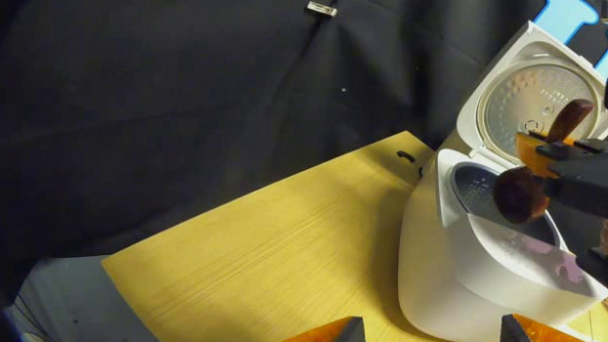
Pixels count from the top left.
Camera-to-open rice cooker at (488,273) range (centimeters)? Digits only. 21.8
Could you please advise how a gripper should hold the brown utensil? Firmly, by its handle
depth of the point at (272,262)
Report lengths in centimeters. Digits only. 37.0
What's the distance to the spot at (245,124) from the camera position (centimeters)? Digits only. 92.1
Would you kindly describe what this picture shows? A white rice cooker with its lid open stands on a yellow wooden surface in front of a dark cloth, while a gripper holds a brown utensil over it.
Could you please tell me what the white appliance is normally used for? Cooking rice
